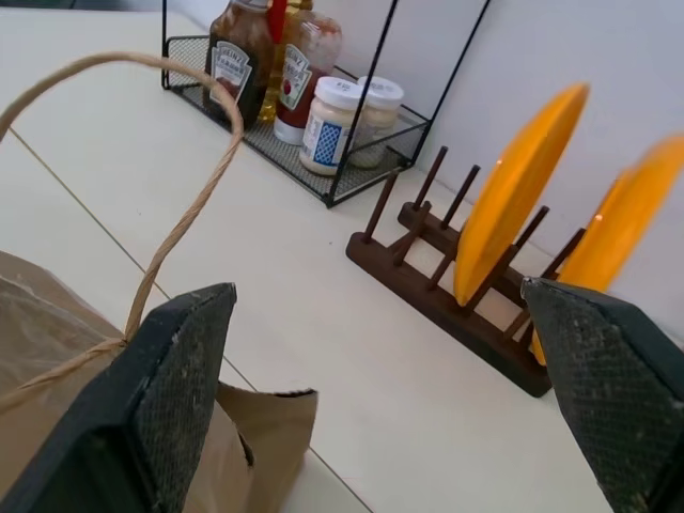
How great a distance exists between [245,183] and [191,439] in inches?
15.19

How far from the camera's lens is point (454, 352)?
0.359m

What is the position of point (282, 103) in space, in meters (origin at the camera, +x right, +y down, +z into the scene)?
(-0.065, -0.184, 0.503)

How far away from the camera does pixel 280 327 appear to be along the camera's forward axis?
31.8 centimetres

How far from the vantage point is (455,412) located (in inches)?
12.36

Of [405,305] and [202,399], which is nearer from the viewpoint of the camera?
[202,399]

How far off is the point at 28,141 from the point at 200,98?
0.713ft

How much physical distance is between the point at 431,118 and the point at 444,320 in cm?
30.0

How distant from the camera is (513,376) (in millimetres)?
354

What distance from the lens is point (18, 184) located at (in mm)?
345

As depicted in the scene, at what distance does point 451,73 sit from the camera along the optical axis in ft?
1.699

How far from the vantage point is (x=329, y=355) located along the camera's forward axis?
1.031 feet

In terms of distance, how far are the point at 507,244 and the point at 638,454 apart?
0.312 metres

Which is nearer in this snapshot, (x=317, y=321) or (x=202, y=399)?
(x=202, y=399)

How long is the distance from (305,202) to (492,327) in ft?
0.724

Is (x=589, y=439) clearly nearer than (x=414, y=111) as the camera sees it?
Yes

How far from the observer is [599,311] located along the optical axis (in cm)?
7.4

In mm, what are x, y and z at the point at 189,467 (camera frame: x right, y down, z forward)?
(-26, 37, 74)

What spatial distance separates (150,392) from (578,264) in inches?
12.18

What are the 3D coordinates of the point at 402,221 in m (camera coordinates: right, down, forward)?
(0.072, -0.039, 0.469)

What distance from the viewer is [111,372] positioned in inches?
2.47

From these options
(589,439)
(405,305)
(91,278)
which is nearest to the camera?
(589,439)

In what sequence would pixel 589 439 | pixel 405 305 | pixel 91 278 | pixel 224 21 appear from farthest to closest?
pixel 224 21 → pixel 405 305 → pixel 91 278 → pixel 589 439
